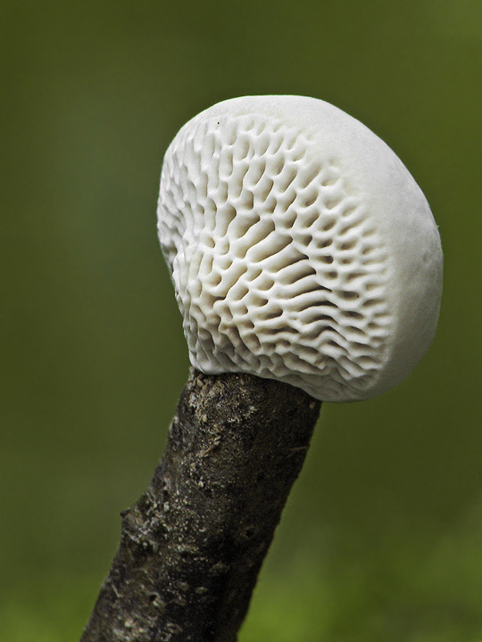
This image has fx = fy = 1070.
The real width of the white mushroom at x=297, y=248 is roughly 2.0 cm.
